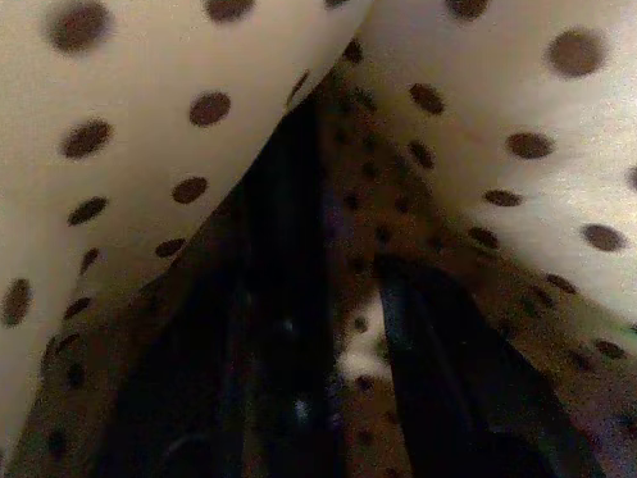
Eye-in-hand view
more distant of the point at x=356, y=321 / the point at x=153, y=413	The point at x=356, y=321.
more distant of the point at x=363, y=437 / the point at x=546, y=292	The point at x=363, y=437.
more distant of the point at x=383, y=476 / the point at x=528, y=394	The point at x=383, y=476.
